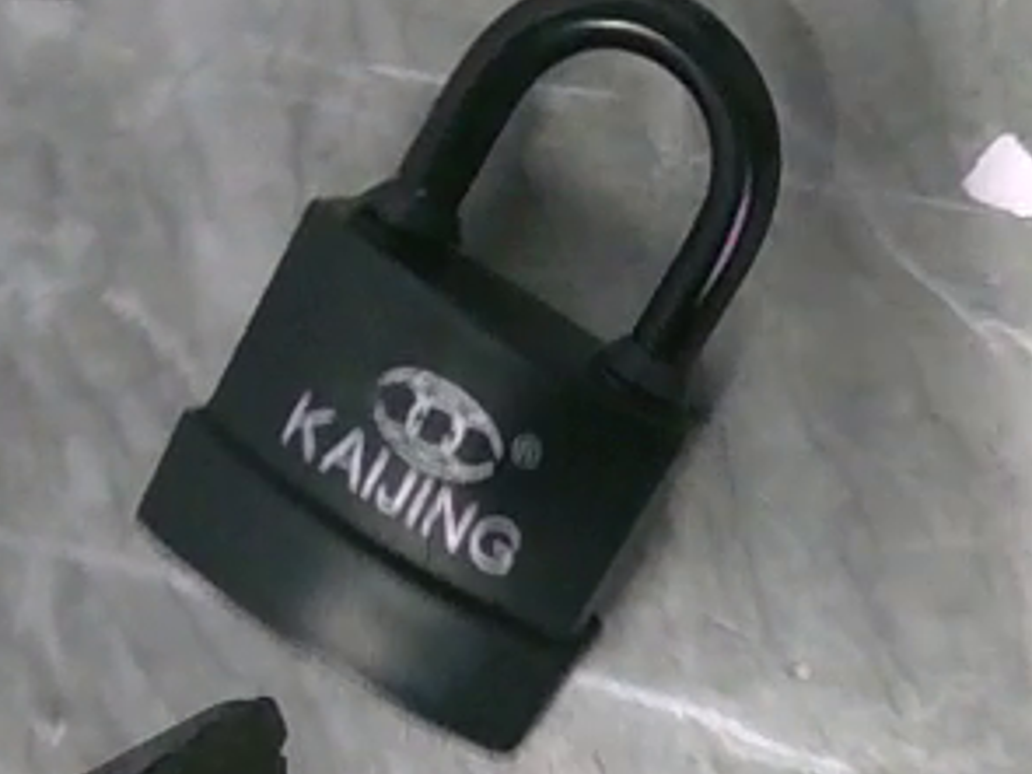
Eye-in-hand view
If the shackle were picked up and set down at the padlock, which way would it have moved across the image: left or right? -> left
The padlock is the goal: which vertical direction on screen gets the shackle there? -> down
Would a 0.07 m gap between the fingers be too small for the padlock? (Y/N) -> N
